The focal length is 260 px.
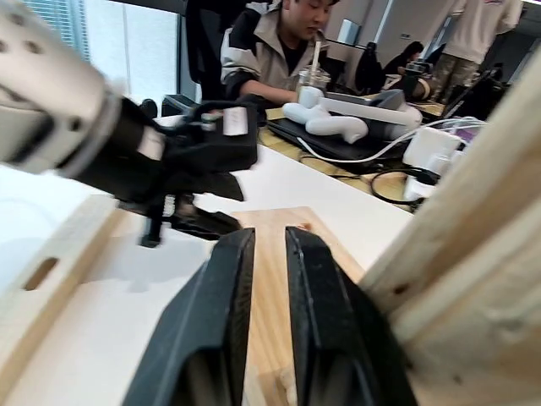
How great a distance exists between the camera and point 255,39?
96.7cm

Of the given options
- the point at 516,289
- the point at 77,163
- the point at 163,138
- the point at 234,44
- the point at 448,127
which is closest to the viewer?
the point at 516,289

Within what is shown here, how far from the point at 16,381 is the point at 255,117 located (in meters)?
0.21

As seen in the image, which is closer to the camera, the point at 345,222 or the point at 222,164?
the point at 222,164

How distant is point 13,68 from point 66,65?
24mm

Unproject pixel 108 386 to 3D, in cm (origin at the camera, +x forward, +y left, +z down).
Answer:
(15.6, 9.8, 10.3)

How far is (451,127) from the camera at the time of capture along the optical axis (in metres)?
0.51

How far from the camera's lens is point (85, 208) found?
260mm

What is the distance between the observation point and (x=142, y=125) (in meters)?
0.16

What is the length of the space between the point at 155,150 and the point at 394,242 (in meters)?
0.15

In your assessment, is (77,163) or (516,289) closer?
(516,289)

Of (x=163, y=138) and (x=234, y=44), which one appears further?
(x=234, y=44)

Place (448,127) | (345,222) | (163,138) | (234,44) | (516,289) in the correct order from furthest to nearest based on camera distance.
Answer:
(234,44)
(448,127)
(345,222)
(163,138)
(516,289)

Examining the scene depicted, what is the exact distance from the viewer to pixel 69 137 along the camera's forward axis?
13.0 centimetres

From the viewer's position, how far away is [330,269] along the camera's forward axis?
7.1 cm

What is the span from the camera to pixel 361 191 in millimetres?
443

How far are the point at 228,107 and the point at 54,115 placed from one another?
99 millimetres

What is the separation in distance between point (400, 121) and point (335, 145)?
17.2 cm

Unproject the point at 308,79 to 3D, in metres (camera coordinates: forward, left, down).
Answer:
(0.753, -0.111, -0.407)

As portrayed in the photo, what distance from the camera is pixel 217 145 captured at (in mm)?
164

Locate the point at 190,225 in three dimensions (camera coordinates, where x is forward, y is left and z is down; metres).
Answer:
(0.195, 0.060, 0.005)

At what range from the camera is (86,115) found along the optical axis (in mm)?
131

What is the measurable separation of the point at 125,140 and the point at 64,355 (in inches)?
5.59
